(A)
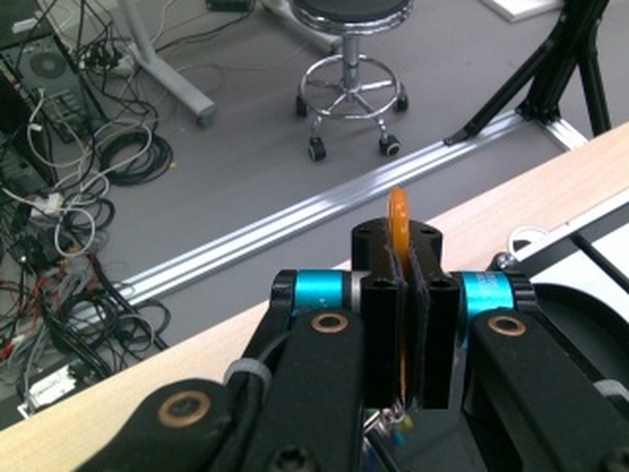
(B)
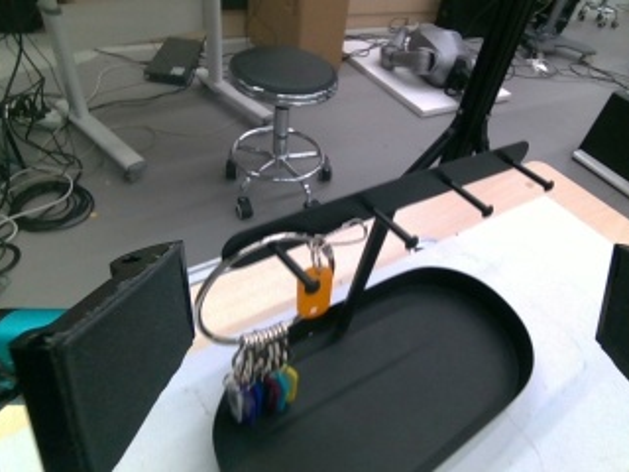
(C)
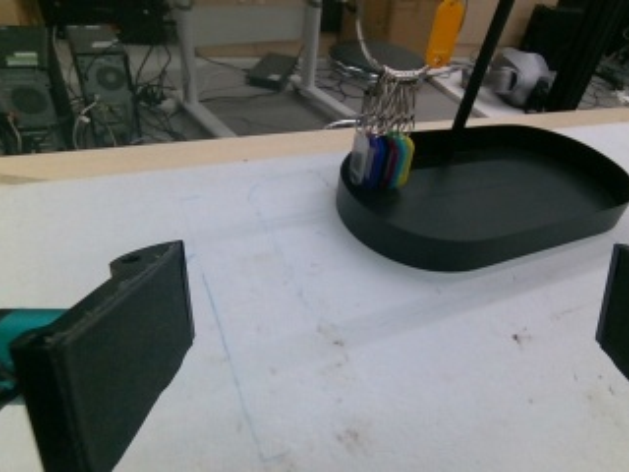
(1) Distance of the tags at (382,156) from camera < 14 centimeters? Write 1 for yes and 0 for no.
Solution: 0
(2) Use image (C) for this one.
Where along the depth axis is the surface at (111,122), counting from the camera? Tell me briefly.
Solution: Roughly 153.2 centimeters from the viewpoint.
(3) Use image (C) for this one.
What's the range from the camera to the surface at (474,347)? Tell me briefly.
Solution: I'd estimate 25.3 centimeters.
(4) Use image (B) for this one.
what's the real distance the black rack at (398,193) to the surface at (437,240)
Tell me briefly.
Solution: It comes to 27.9 centimeters.
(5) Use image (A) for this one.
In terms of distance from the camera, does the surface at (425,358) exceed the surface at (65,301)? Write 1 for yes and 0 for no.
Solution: 0
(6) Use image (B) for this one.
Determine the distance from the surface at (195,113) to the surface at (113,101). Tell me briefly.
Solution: Just about 33.7 centimeters.
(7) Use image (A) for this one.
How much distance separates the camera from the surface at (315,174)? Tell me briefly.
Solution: I'd estimate 131.8 centimeters.
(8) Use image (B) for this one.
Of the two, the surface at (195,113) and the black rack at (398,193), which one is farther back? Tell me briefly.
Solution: The surface at (195,113), by depth.
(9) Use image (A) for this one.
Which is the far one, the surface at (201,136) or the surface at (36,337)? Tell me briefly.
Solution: Looks like the surface at (201,136).
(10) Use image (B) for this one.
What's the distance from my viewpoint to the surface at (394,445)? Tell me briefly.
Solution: It's roughly 33.1 centimeters from the lens.
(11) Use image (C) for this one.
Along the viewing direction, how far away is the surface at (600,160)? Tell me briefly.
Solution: Maybe 41.5 centimeters.
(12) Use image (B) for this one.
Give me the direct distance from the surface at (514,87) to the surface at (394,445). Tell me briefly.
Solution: Straight line: 260.1 centimeters.
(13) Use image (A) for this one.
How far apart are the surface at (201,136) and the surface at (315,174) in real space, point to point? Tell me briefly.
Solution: About 41.6 centimeters apart.
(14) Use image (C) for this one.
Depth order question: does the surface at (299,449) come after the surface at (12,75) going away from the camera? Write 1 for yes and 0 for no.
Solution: 0
